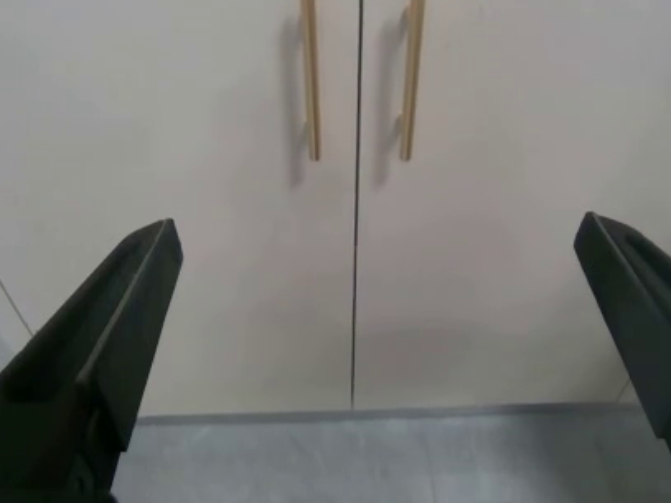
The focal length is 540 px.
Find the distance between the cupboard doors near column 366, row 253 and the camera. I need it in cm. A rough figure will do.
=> 59 cm
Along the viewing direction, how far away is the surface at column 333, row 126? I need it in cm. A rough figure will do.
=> 47 cm
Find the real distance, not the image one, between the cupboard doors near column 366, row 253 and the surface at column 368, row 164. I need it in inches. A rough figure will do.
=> 5 in
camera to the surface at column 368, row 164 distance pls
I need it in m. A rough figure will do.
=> 0.50 m
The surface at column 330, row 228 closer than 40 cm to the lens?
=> no
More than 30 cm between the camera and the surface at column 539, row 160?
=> yes
